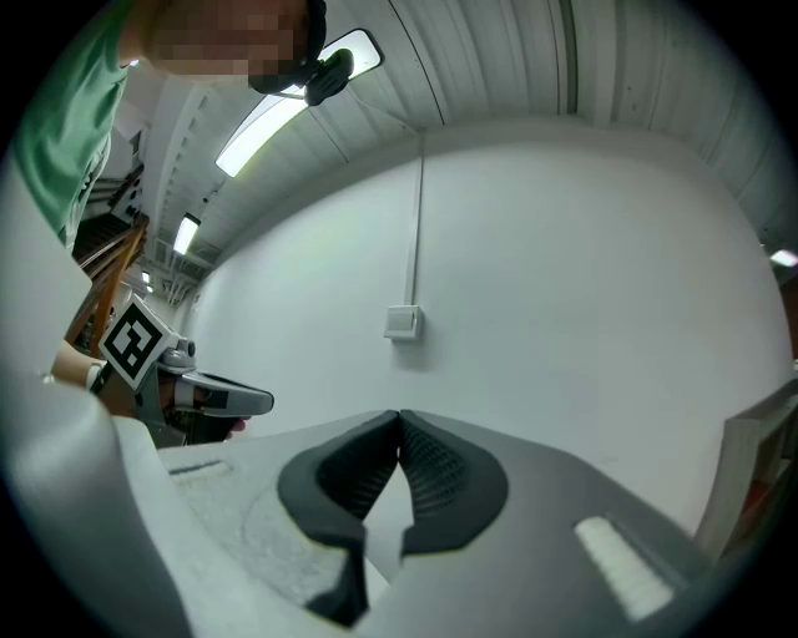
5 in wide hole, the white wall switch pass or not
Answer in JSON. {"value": true}
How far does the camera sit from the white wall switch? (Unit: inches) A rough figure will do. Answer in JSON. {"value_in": 19}
